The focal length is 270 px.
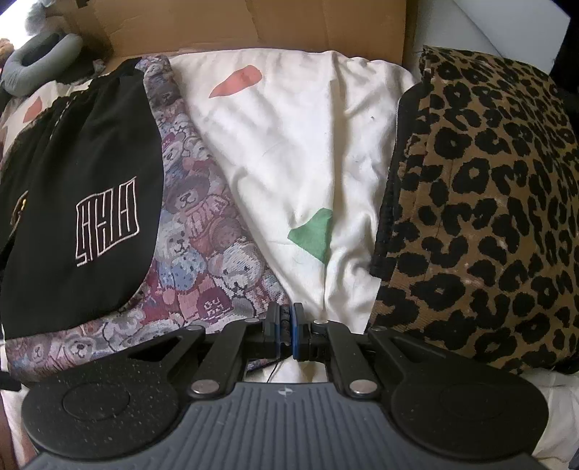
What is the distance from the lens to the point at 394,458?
0.033m

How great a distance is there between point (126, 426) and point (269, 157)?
229 millimetres

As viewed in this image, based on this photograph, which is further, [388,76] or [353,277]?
[388,76]

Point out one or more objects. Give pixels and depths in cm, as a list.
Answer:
- teddy-bear fabric [203,246]: 19.6 cm
- leopard-print garment [488,202]: 12.6 cm
- white sheet [289,144]: 23.7 cm

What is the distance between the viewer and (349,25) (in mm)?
257

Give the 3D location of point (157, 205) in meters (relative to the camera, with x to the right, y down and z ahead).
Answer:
(-0.114, -0.034, 0.218)

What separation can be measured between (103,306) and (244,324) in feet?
0.544

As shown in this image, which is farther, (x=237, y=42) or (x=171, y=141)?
(x=237, y=42)

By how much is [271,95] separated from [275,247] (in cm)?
19.3

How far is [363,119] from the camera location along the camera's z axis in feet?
0.763

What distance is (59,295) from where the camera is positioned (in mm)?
187

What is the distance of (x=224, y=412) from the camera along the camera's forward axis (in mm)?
47

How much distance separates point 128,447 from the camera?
32 millimetres

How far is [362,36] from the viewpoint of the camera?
265 mm

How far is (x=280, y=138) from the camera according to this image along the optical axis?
0.796ft

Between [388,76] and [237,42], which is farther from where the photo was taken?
[237,42]

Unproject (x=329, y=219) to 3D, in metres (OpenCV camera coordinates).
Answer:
(0.031, -0.018, 0.193)
